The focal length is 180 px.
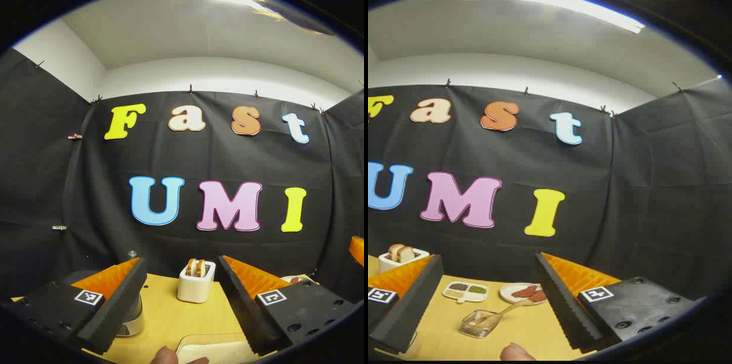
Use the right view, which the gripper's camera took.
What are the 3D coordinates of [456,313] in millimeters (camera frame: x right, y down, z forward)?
(-246, 482, 357)

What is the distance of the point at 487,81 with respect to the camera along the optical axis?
0.89 m

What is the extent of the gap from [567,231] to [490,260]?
422 mm

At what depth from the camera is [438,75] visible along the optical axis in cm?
79.3

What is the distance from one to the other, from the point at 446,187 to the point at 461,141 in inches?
10.42

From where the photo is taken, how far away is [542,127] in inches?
36.20

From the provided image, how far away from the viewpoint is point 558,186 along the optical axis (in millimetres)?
901

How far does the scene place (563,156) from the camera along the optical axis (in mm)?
935

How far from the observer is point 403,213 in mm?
631

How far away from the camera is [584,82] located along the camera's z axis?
1.12 meters

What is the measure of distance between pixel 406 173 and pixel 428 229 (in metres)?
0.34

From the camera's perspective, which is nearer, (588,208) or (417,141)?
(417,141)

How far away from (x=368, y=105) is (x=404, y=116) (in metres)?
0.32

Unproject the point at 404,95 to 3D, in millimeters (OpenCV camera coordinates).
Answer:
(-775, -638, 662)

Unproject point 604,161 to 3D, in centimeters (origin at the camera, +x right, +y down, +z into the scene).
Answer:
(34.0, -14.1, 102.8)

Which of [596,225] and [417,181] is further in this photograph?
[596,225]

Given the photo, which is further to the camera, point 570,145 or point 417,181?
point 570,145

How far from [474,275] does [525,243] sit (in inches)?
12.48

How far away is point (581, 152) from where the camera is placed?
3.202ft

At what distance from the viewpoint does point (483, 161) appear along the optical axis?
0.79 metres

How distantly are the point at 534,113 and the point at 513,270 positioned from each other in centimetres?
93.4
